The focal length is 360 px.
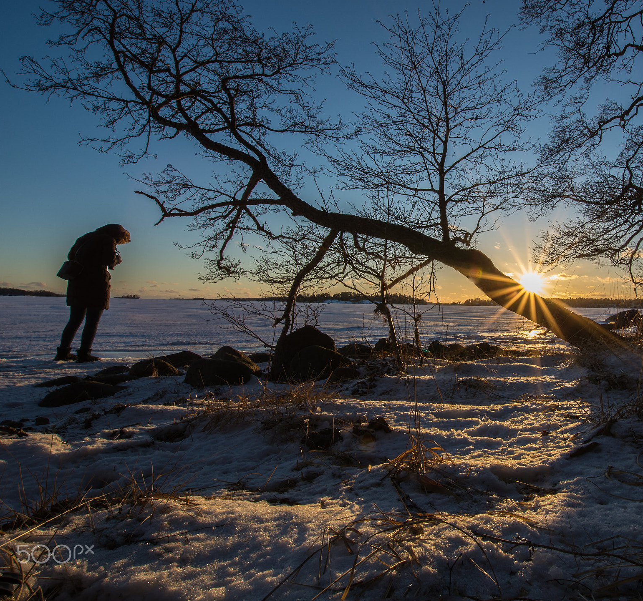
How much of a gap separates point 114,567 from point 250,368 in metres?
3.56

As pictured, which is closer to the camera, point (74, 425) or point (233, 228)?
point (74, 425)

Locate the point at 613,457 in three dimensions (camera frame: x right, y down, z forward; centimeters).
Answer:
(136, 73, 169)

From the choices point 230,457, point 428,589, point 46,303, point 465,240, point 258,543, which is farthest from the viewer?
point 46,303

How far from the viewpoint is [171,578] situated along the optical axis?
978 millimetres

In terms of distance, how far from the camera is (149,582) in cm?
96

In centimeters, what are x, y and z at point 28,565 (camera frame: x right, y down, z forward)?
(-81, 73, 102)

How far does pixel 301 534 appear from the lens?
119 centimetres

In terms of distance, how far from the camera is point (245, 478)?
1772 mm

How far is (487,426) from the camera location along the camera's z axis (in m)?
2.23

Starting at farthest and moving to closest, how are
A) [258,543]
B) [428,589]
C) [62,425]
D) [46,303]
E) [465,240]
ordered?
[46,303] → [465,240] → [62,425] → [258,543] → [428,589]

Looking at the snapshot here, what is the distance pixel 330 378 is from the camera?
4.16m

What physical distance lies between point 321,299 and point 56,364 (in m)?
4.61

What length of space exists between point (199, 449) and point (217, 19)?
6.02 m

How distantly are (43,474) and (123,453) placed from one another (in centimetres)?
39

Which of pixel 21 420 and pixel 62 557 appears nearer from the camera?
pixel 62 557

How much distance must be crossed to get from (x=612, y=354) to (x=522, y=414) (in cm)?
178

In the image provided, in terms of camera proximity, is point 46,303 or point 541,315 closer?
point 541,315

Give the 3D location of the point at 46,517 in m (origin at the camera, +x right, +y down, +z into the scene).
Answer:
(-0.99, 0.78, 1.33)

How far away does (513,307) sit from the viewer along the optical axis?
5.13 m

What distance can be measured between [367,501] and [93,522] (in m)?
0.98

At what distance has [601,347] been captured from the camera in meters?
3.66

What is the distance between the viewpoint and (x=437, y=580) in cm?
96
